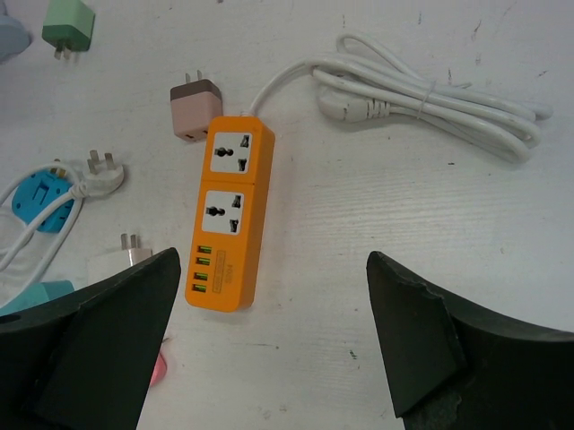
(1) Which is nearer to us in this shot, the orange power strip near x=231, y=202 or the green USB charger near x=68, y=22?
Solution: orange power strip
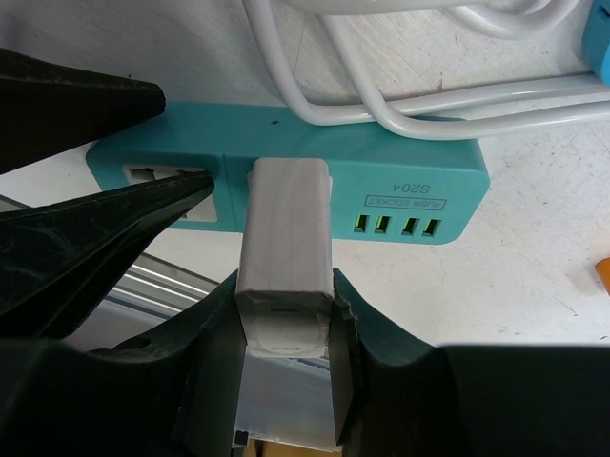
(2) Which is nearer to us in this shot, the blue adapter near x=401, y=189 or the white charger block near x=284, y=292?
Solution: white charger block
